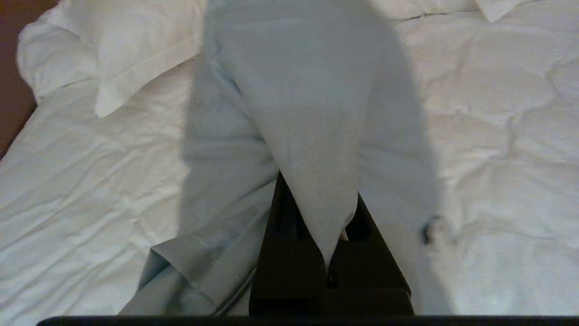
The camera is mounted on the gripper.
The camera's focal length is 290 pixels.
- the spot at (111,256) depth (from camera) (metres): 0.52
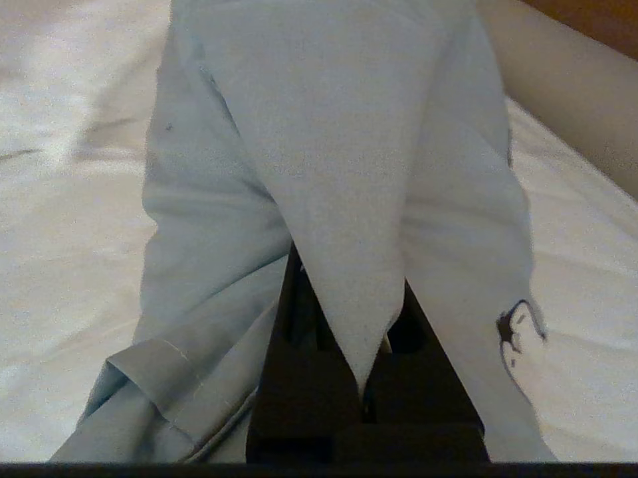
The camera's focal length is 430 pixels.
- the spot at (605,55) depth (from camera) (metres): 0.62
